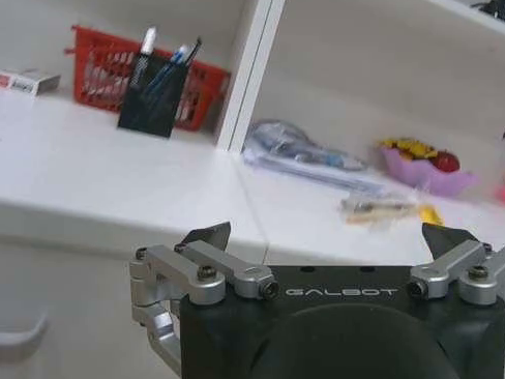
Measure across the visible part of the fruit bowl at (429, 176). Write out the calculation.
Real size ≈ 16.7 cm
Opposite edges: (386, 162), (466, 188)
Size in the image = √((466 − 386)² + (188 − 162)²) = 84 px
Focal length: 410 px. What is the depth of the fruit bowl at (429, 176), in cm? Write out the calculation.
Distance from the camera = focal length × real size / size in the image = 410 × 16.7 / 84 = 81.5 cm
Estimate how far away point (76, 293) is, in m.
0.279
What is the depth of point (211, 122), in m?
0.729
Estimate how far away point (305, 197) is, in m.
0.492
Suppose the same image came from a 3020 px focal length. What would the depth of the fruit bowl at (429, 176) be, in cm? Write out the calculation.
Distance from the camera = focal length × real size / size in the image = 3020 × 16.7 / 84 = 600.4 cm
